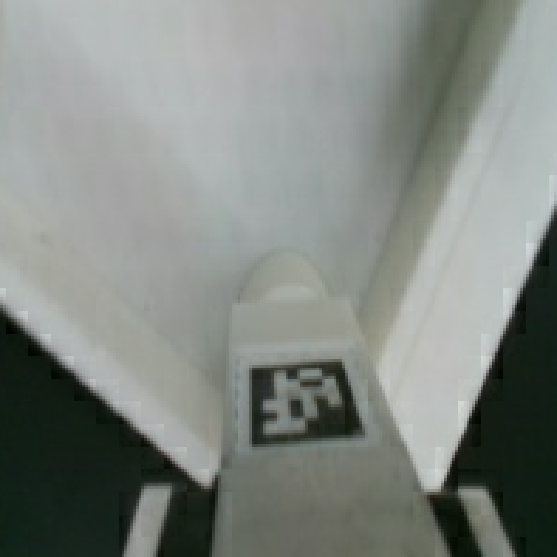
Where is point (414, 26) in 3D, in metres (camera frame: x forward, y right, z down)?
(0.136, 0.041, -0.043)

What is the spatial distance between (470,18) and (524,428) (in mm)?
83

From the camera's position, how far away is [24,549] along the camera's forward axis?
0.498 feet

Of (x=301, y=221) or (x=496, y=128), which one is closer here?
(x=496, y=128)

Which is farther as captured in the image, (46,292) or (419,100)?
(419,100)

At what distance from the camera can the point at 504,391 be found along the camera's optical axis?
0.511ft

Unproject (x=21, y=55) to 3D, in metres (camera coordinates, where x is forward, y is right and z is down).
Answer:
(0.130, -0.074, -0.036)

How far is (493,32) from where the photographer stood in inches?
4.79

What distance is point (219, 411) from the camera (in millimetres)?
137

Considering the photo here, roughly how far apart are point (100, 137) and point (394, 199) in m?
0.091

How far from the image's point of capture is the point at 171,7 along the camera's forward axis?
0.131 meters

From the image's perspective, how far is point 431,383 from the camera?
0.123 meters

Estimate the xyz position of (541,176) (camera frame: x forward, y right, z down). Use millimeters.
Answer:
(117, 69, -15)

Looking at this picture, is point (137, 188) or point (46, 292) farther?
point (137, 188)

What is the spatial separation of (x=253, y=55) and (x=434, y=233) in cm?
6.0

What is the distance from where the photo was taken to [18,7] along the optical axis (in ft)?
0.420

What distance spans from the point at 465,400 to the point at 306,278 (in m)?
0.049

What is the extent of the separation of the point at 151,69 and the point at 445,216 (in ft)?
0.284

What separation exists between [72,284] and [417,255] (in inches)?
3.74

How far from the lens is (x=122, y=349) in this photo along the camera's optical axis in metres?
0.122

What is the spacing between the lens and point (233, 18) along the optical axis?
0.434 feet
